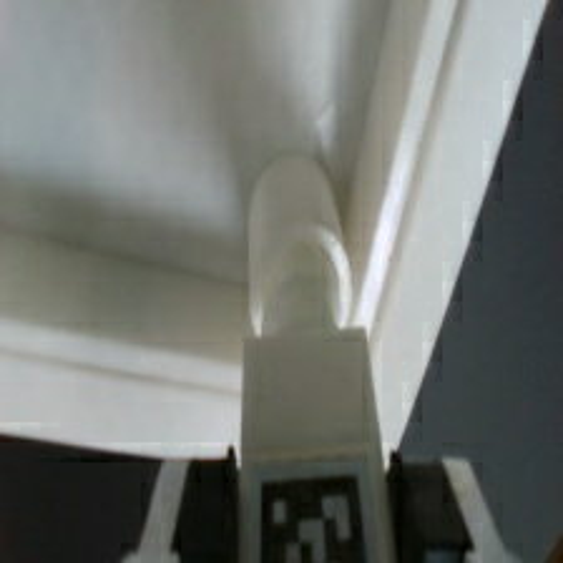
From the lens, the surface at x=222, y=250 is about 0.15 meters away.
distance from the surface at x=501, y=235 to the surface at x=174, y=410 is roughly 0.13 meters
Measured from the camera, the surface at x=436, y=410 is 0.19 meters away.
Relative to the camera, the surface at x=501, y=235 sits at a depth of 0.16 meters.
